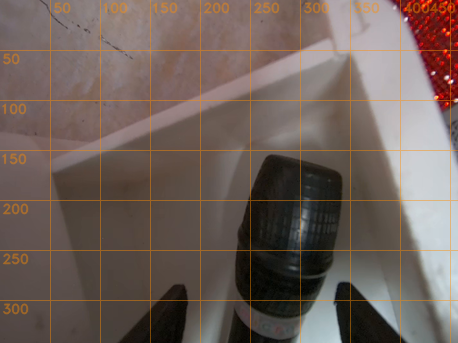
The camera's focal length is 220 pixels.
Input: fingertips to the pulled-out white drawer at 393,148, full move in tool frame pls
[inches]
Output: 1.3 inches right, 2.7 inches up, 0.4 inches back
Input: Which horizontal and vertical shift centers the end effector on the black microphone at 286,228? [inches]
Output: 0.4 inches right, 1.3 inches up
